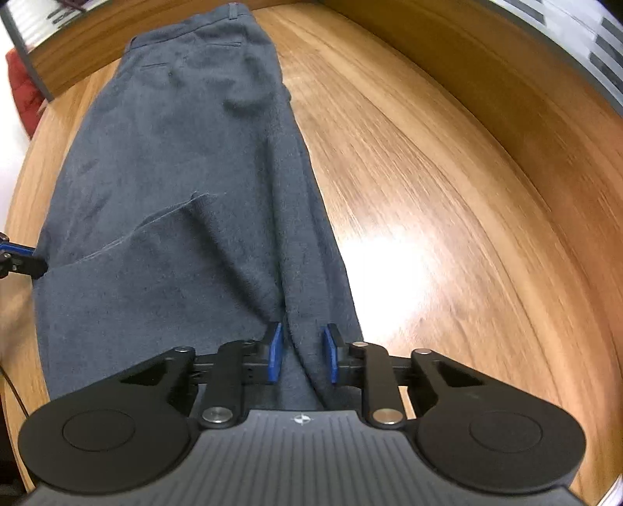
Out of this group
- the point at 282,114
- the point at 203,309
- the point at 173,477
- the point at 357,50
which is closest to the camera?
the point at 173,477

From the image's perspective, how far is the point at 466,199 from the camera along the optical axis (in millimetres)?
198

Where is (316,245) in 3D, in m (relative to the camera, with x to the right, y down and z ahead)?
(0.008, -0.012, 0.171)

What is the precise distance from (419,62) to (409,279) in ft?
0.910

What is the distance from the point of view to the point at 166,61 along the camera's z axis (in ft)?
0.844

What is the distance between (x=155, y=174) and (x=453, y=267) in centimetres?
23.4

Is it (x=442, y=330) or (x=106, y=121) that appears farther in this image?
(x=106, y=121)

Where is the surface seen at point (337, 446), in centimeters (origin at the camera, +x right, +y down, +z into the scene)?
(0.7, 3.5, 4.8)

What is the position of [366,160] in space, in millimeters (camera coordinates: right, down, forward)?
(52, -85, 219)

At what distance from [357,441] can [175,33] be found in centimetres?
45.1

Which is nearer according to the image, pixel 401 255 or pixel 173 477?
pixel 173 477

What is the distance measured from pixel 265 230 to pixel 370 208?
7.8 cm

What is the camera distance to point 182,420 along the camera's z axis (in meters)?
0.051

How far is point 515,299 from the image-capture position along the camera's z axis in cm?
16.6

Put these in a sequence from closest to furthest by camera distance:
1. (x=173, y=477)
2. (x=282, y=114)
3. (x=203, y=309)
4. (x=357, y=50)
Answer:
1. (x=173, y=477)
2. (x=203, y=309)
3. (x=282, y=114)
4. (x=357, y=50)

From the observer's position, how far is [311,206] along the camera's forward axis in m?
0.189

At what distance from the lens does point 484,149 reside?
8.55 inches

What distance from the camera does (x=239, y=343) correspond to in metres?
0.097

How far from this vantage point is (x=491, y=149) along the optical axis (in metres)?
0.217

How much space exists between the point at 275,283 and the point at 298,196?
5.8 cm

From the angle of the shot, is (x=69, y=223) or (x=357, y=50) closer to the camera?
(x=69, y=223)

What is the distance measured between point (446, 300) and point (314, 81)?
0.844 ft

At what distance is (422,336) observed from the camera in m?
0.164
